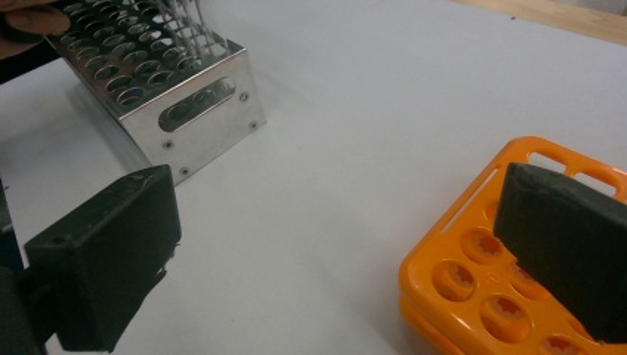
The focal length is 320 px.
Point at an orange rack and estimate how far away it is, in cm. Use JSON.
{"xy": [473, 289], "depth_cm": 13.6}
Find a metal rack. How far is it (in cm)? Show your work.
Position in the image: (170, 89)
Opposite edges: (107, 109), (205, 25)
Size in the image = sqrt((205 - 107)**2 + (109 - 25)**2) = 129 px
Real size ~ 9.1 cm
Distance = focal length * real size / size in the image = 320 * 9.1 / 129 = 22.6 cm
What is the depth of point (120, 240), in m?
0.06
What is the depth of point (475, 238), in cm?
15.0
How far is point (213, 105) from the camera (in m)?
0.25
